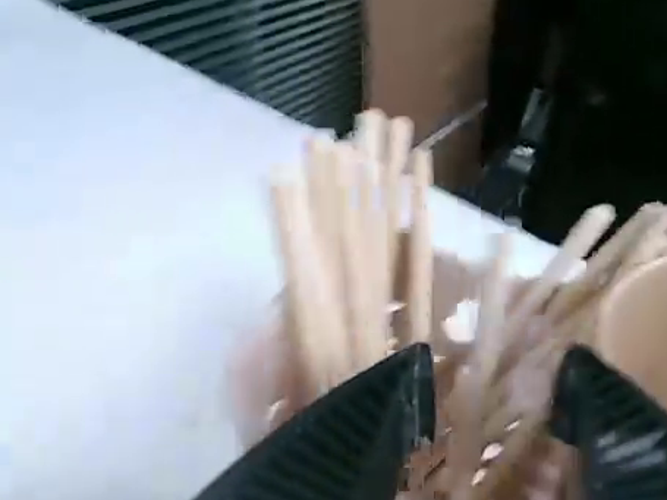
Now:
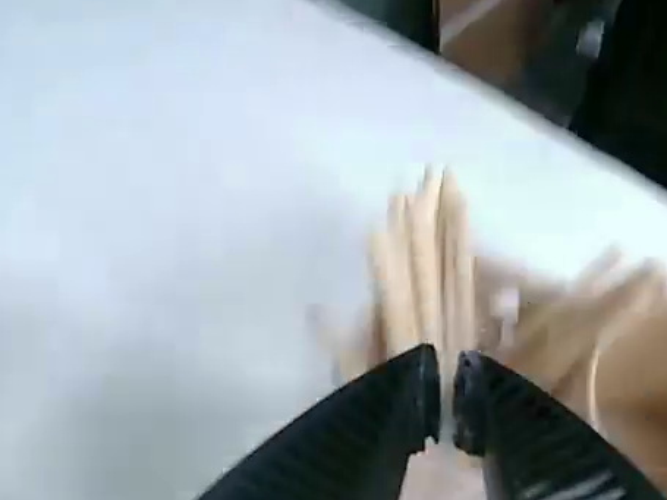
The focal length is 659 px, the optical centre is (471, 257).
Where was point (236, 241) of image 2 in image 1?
[116, 332]
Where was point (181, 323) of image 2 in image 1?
[31, 429]
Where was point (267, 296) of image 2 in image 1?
[150, 394]
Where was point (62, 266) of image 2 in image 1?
out of view
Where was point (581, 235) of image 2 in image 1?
hidden
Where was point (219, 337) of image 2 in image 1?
[81, 446]
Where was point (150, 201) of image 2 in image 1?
[11, 292]
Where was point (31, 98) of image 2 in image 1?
out of view
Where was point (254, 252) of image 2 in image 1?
[137, 344]
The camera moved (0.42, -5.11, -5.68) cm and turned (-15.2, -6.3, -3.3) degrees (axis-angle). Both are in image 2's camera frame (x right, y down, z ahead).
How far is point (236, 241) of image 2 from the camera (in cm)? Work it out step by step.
Same point in image 1: (116, 332)
Lens distortion: small
Without the rotation = (116, 332) rotated by (15.2, 6.3, 3.3) degrees = (204, 139)
Parallax in y = 139 - 241 = -102 px
Pixels from centre = 139 - 257 = -118 px
Depth = (focal length × move down - pixels from centre × move ahead) / parallax = (659 × (-5.11) - (-118) × (-5.68)) / (-102) = (-3367.49 - 670.24) / (-102) = -4037.73 / (-102) = 39.6 cm
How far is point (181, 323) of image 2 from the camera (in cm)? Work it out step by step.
Same point in image 1: (31, 429)
Lens distortion: small
Without the rotation = (31, 429) rotated by (15.2, 6.3, 3.3) degrees = (136, 224)
Parallax in y = 224 - 323 = -99 px
Pixels from centre = 224 - 257 = -33 px
Depth = (focal length × move down - pixels from centre × move ahead) / parallax = (659 × (-5.11) - (-33) × (-5.68)) / (-99) = (-3367.49 - 187.44) / (-99) = -3554.93 / (-99) = 35.9 cm
